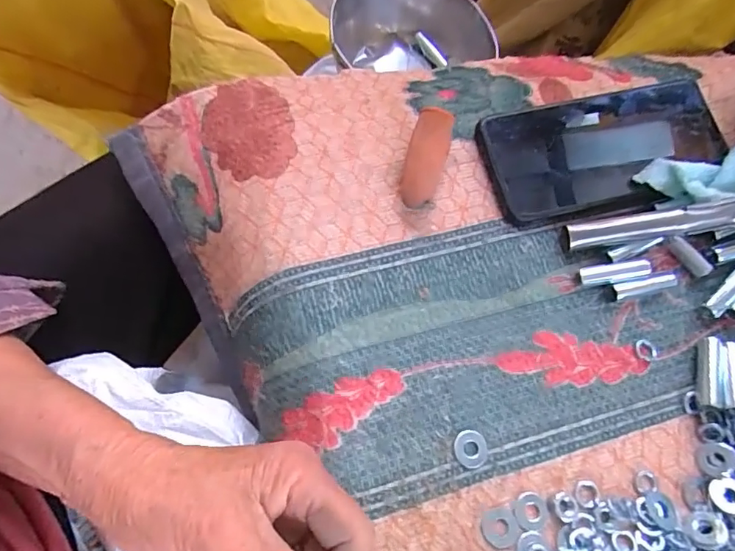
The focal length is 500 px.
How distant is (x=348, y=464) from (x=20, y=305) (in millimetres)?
201

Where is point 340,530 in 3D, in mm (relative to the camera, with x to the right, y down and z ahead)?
(-11, 107, 208)

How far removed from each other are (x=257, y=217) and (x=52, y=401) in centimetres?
14.0

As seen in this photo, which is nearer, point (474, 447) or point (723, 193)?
point (474, 447)

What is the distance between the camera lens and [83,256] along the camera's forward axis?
377mm

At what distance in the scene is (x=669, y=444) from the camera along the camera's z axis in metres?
0.28

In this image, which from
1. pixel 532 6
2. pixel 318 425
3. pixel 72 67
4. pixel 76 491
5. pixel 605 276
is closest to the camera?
pixel 76 491

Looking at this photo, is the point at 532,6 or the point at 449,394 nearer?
the point at 449,394

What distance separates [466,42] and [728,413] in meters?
0.35

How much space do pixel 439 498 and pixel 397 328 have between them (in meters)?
0.09

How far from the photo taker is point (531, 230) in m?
0.31

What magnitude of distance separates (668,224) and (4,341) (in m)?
0.37

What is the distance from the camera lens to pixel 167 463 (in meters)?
0.21

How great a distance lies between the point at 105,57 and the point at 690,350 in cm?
68.1

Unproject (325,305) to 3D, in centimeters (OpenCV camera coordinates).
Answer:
(-2.4, 1.7, 28.3)

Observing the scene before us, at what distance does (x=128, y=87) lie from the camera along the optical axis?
646 mm

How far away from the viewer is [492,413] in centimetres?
27.5

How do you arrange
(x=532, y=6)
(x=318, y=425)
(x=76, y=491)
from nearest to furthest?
(x=76, y=491), (x=318, y=425), (x=532, y=6)

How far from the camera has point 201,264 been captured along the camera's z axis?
13.22 inches

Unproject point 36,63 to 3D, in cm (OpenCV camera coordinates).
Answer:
(-38.0, -24.4, 57.1)

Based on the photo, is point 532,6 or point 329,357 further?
point 532,6

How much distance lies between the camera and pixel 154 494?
199 millimetres

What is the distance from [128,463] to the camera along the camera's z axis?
0.21 meters
